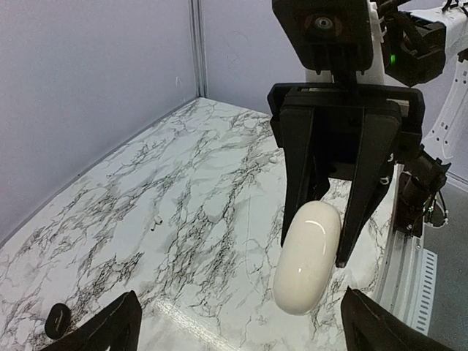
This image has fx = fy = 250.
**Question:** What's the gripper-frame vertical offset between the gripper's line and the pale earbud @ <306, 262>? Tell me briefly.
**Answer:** Shift 1.4 cm up to line up.

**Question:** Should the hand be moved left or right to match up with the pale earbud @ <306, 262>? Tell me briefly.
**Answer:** Right, that's it.

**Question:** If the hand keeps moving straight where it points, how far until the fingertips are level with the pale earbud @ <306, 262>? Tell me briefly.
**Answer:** About 1.2 cm along the axis.

